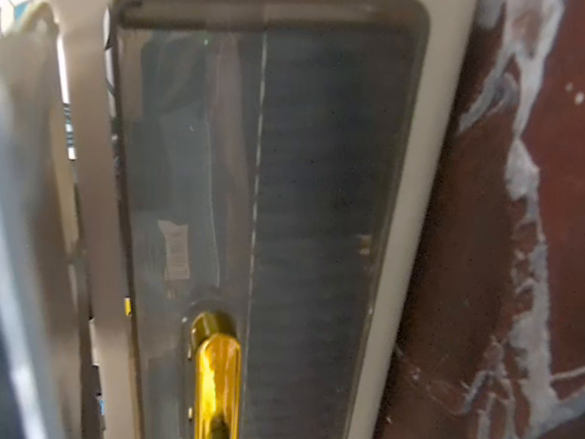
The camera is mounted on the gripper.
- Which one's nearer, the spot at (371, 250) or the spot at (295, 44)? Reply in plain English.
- The spot at (295, 44) is closer.
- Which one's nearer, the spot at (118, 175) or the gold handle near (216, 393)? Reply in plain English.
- The spot at (118, 175) is closer.
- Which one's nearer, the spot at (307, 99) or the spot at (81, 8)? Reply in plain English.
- The spot at (81, 8) is closer.
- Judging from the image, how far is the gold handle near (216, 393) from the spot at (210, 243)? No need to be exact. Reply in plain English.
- I'd say 0.04 meters.
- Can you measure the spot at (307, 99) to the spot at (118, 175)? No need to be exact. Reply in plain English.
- 0.04 meters or so.
